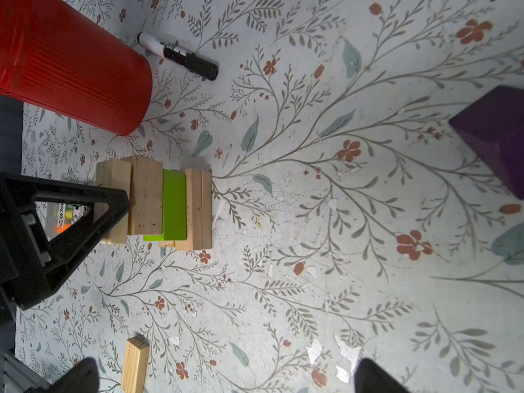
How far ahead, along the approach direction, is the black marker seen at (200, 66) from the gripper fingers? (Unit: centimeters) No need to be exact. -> 25
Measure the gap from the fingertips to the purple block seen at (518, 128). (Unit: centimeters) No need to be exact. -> 17
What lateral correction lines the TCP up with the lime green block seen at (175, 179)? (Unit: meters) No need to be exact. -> left: 0.05
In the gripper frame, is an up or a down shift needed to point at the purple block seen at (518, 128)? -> up
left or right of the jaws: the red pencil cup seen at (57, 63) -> left
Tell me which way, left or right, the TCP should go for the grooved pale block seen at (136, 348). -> left
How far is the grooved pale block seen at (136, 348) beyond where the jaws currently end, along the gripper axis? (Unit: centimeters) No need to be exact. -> 16
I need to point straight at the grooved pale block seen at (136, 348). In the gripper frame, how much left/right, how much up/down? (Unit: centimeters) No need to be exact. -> left: 11 / down: 18
